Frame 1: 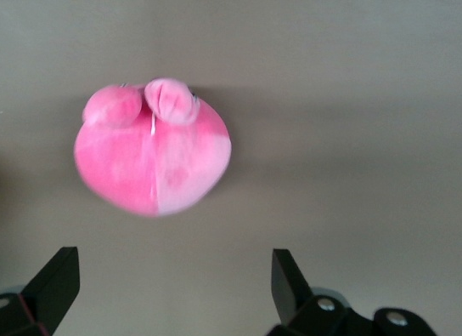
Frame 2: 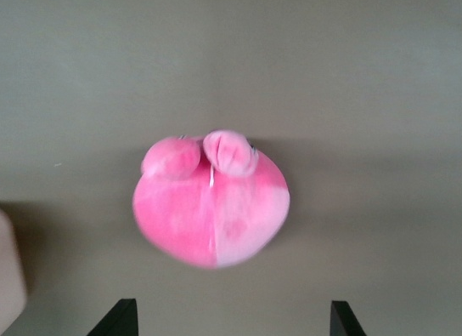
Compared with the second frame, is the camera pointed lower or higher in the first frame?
Lower.

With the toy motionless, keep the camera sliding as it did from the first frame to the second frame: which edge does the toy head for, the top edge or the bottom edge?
The bottom edge.

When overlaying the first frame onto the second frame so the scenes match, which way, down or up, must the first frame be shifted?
Down.

